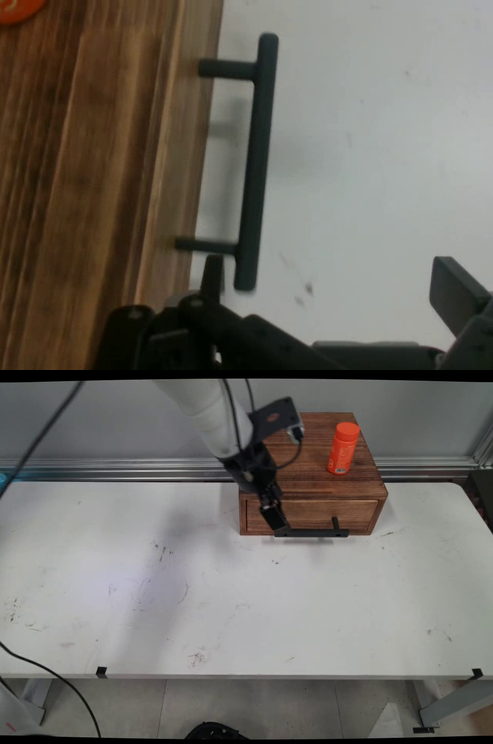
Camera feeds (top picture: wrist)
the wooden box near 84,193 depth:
25.5 centimeters.
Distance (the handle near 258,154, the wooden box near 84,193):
11.5 centimeters.
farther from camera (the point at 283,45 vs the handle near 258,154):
The point at 283,45.
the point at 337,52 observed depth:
40.3 centimeters.
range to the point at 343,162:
38.2 centimeters.
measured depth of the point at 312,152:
38.7 centimeters.
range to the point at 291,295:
36.2 centimeters.
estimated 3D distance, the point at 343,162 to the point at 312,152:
2.7 centimeters.
